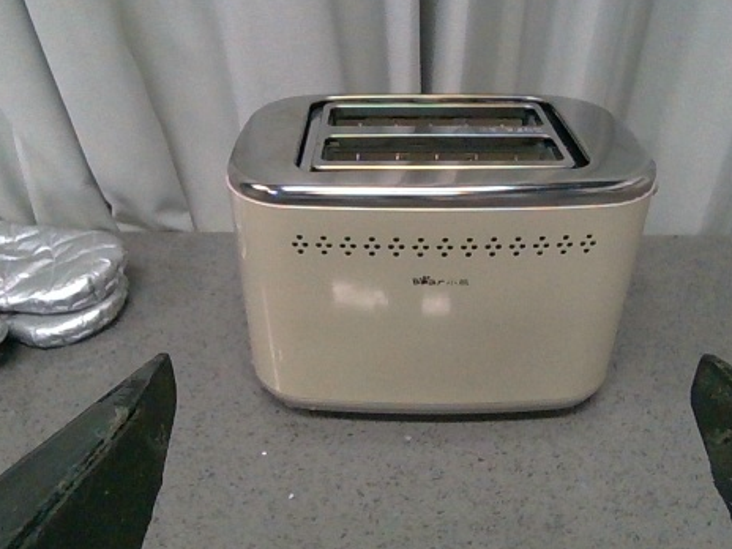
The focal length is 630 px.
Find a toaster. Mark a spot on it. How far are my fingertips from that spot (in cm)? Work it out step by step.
Where the fingertips would meet: at (419, 370), depth ~ 10.0 cm
Toaster: at (440, 261), depth ~ 35.5 cm
Forward = object depth - fingertip depth = 35.5 - 10.0 = 25.5 cm
Right of the fingertips ~ 3.2 cm
Down from the fingertips ~ -0.5 cm
Straight-line distance = sqrt(forward**2 + right**2 + down**2) = sqrt(25.5**2 + 3.2**2 + (-0.5)**2) = 25.7 cm
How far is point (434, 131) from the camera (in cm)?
40.5
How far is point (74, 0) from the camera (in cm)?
51.5
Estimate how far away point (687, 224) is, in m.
0.640
